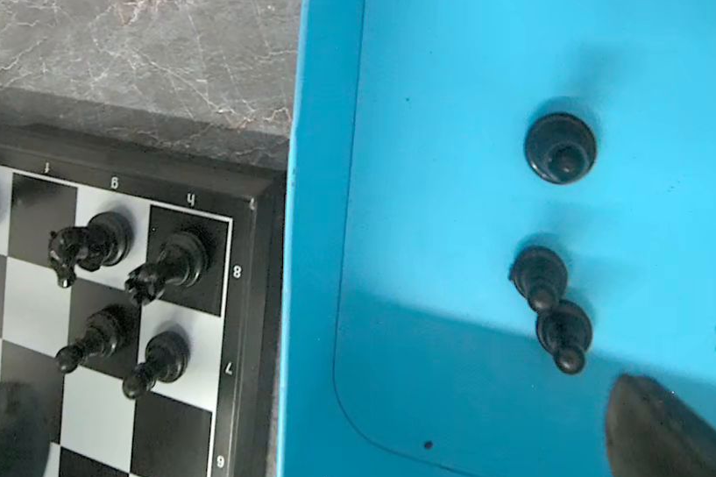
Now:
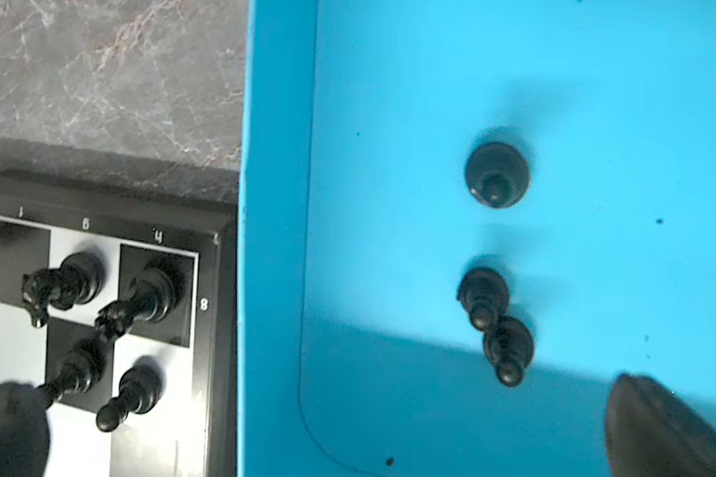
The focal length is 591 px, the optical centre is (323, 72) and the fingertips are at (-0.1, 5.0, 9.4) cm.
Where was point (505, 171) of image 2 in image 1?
[579, 145]
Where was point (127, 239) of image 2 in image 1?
[158, 201]
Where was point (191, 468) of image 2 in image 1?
[218, 440]
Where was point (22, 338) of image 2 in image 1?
[46, 297]
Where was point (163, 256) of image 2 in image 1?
[195, 219]
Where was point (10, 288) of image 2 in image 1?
[35, 245]
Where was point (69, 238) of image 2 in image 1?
[97, 196]
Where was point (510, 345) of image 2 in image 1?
[568, 330]
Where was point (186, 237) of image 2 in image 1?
[220, 201]
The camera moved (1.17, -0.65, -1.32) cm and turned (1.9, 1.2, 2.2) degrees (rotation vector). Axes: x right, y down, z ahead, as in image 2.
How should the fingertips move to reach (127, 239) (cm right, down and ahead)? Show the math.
Same point in image 1: (158, 201)
Lens distortion: small
Corrected for the turn = (158, 201) rotated by (-1.9, -1.2, -2.2) degrees = (149, 229)
Shift in x = 149 - 127 = 22 px
Pixels from centre = 149 - 323 = -174 px
Depth = (focal length · move right - pixels from centre · move ahead) / shift = (591 · 1.17 - (-174) · (-1.32)) / 22 = (691.47 - 229.68) / 22 = 461.79 / 22 = 21.0 cm
Right of the camera ≈ -7.0 cm
Down from the camera ≈ 5.6 cm
From the fingertips = (right, down, depth) - fingertips = (-7.0, 5.6, 21.0) - (-0.1, 5.0, 9.4) = (-6.9, 0.6, 11.6) cm
Is that point where the fingertips would close? no
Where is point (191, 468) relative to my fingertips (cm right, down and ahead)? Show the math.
Same point in image 1: (218, 440)
Lens distortion: small
Corrected for the turn = (218, 440) rotated by (-1.9, -1.2, -2.2) degrees = (218, 473)
Shift in x = 218 - 191 = 27 px
Pixels from centre = 218 - 323 = -105 px
Depth = (focal length · move right - pixels from centre · move ahead) / shift = (591 · 1.17 - (-105) · (-1.32)) / 27 = (691.47 - 138.6) / 27 = 552.87 / 27 = 20.5 cm
Right of the camera ≈ -4.6 cm
Down from the camera ≈ 12.9 cm
From the fingertips = (right, down, depth) - fingertips = (-4.6, 12.9, 20.5) - (-0.1, 5.0, 9.4) = (-4.5, 7.9, 11.1) cm
Is that point where the fingertips would close? no
